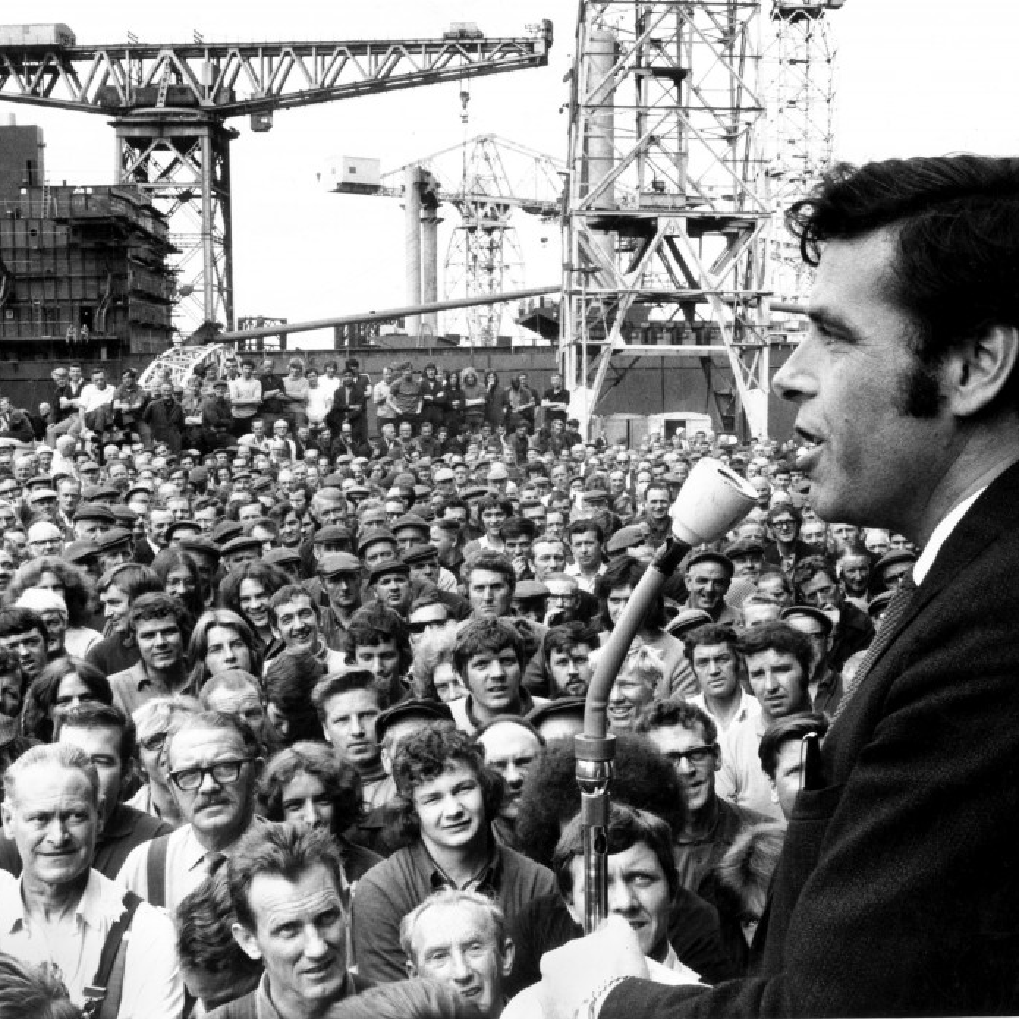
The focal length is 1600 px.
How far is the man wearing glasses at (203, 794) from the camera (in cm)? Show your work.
Endpoints: (236, 717), (167, 912)
True span: about 39.6 cm
Span in the image = sqrt((236 - 167)^2 + (912 - 717)^2) = 207 px
Depth = focal length * true span / span in the image = 1600 * 39.6 / 207 = 306.1 cm
